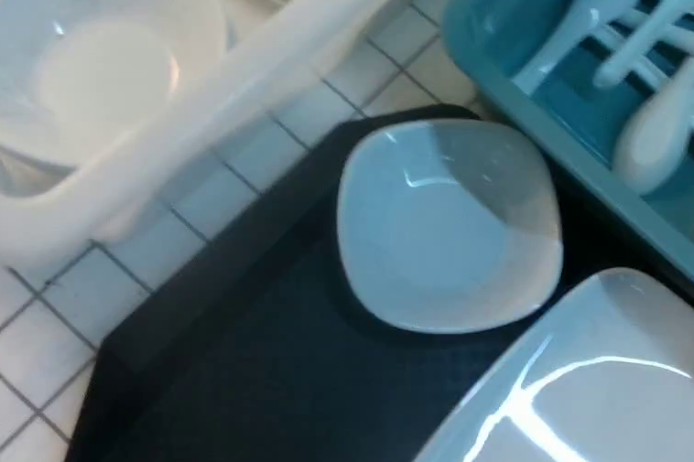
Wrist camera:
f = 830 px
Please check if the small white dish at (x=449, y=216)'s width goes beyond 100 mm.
yep
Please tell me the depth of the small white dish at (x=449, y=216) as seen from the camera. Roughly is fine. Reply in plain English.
By my estimate, the small white dish at (x=449, y=216) is 497 mm from the camera.
